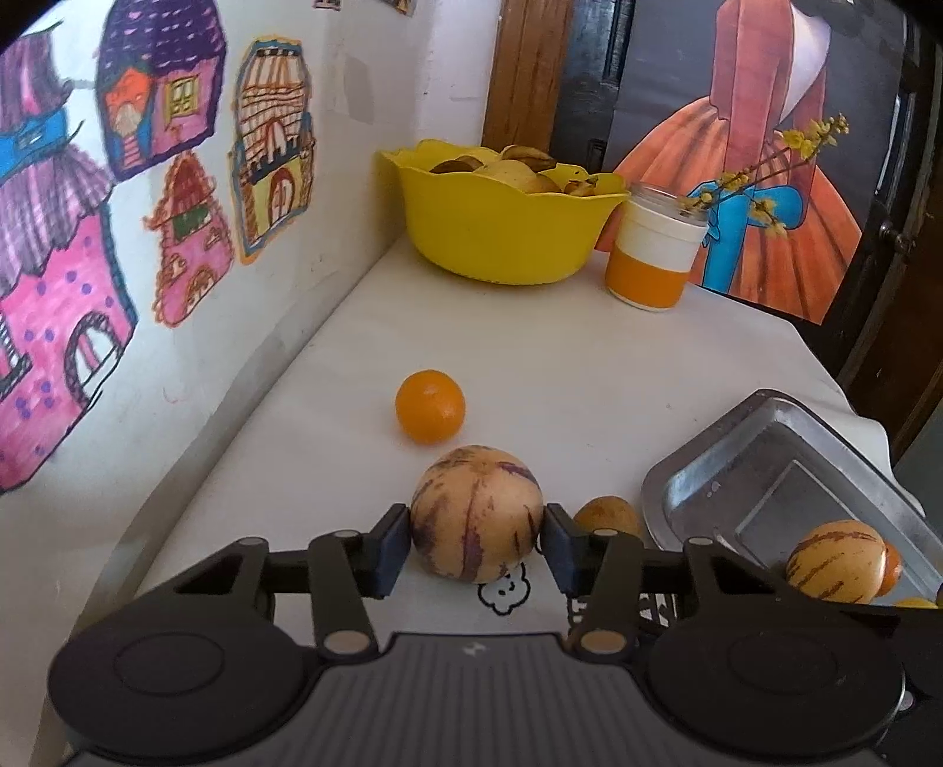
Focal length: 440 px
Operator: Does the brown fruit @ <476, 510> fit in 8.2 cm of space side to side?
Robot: yes
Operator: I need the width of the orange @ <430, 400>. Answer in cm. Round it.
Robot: 3 cm
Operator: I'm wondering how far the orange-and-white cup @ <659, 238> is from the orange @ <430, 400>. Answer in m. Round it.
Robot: 0.26 m
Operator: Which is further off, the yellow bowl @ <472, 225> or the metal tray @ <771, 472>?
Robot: the yellow bowl
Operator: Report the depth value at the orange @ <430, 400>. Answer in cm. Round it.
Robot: 20 cm
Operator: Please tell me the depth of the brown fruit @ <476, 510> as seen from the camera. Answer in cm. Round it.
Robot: 13 cm
